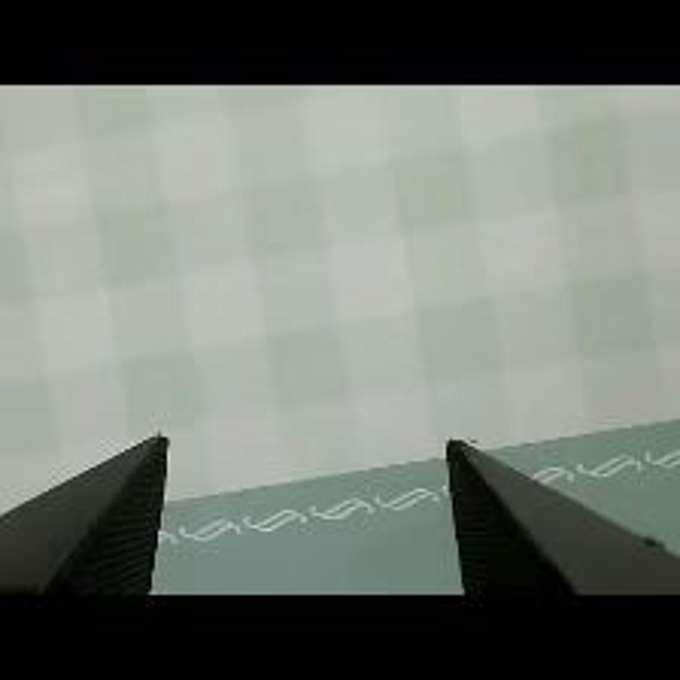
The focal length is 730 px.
Prompt: What's the range from the camera to point column 450, row 538?
Options: 22.5 cm | 38.0 cm
Response: 38.0 cm

Prompt: Distance of point column 411, row 435 from the lens?
Options: 37.9 cm | 19.7 cm
Response: 37.9 cm

Prompt: What is the Euclidean distance between point column 207, row 305 and point column 529, row 171?
Options: 9.5 cm | 17.9 cm
Response: 17.9 cm

Prompt: Looking at this photo, what's the depth of point column 289, row 368?
Options: 38.1 cm | 71.6 cm
Response: 38.1 cm

Prompt: From the camera, how far is point column 207, row 305?
Options: 58.7 cm | 38.2 cm
Response: 38.2 cm

Prompt: So how far away from us is point column 116, row 344 in this picture?
Options: 23.9 cm | 14.8 cm | 38.5 cm
Response: 38.5 cm

Prompt: Point column 529, row 171 is less than 20 cm from camera, true?
Options: Yes | No
Response: No

